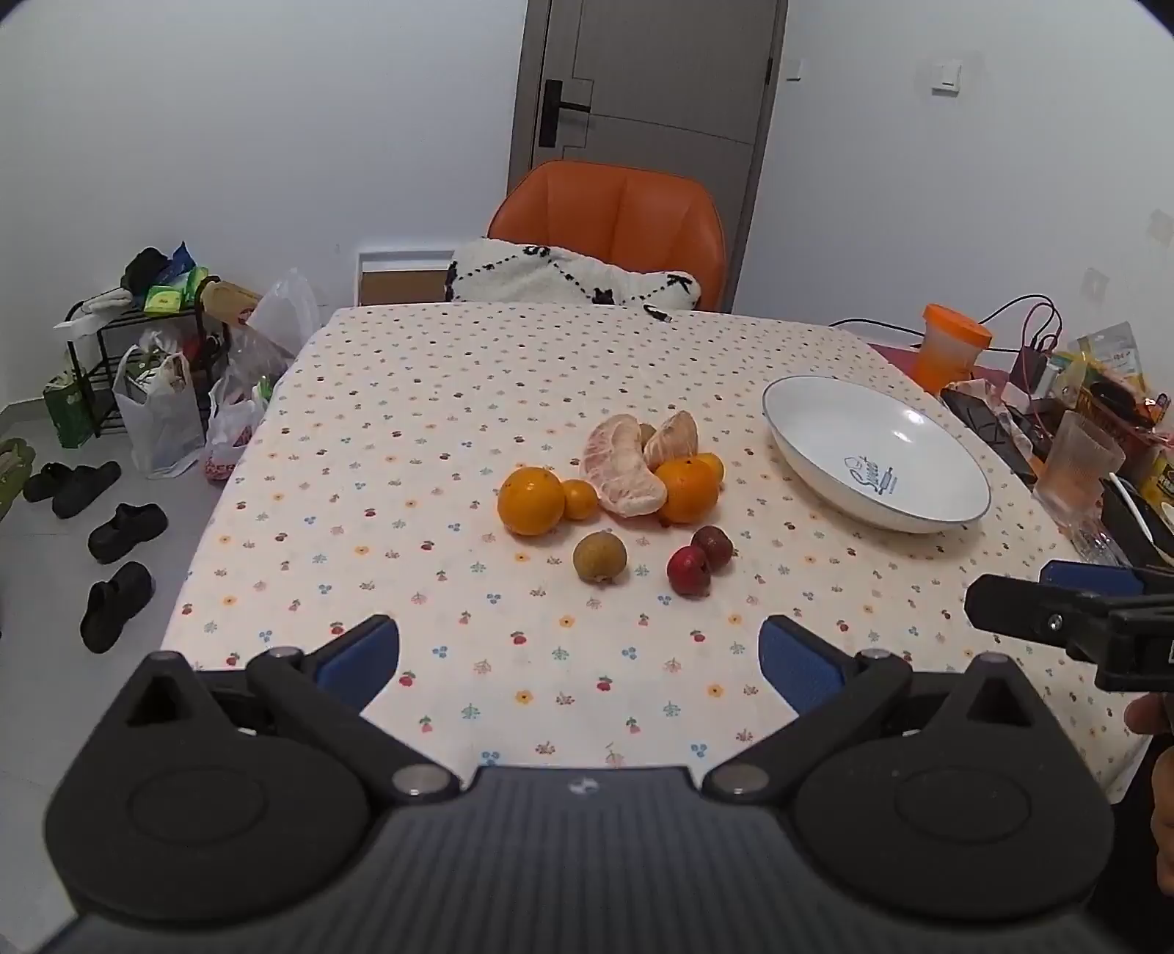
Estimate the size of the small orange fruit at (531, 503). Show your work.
True span ≈ 3.7 cm
Opposite edges: (531, 467), (531, 535)
Span in the image = 535 - 467 = 68 px
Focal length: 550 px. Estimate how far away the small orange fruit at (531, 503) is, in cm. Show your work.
Depth = focal length · true span / span in the image = 550 · 3.7 / 68 = 29.9 cm
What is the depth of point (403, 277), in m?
1.548
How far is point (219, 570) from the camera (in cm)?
24.8
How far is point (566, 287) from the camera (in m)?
0.934
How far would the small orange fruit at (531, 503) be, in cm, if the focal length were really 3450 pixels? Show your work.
Depth = focal length · true span / span in the image = 3450 · 3.7 / 68 = 187.7 cm
